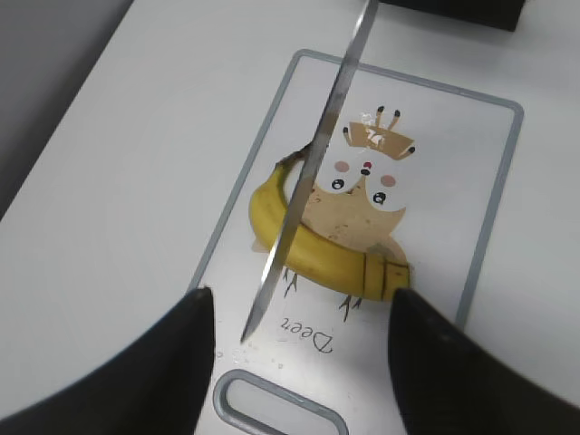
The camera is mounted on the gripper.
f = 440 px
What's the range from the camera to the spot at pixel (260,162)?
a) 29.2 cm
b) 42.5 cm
b
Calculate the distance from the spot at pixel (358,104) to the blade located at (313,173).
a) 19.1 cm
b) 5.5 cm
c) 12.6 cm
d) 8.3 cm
d
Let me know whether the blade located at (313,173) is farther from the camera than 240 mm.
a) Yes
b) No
a
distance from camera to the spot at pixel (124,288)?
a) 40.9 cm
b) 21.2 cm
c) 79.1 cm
a
